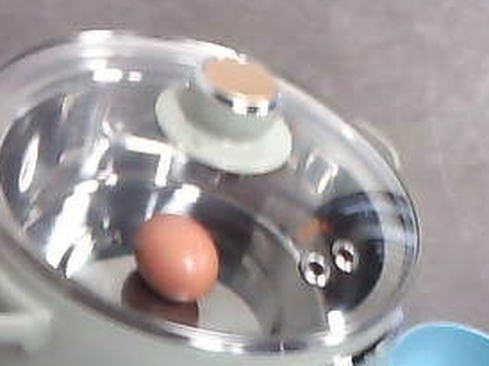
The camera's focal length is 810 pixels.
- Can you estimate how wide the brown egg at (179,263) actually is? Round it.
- around 4 cm
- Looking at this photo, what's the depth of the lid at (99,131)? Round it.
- around 45 cm
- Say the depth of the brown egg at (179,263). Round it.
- around 45 cm
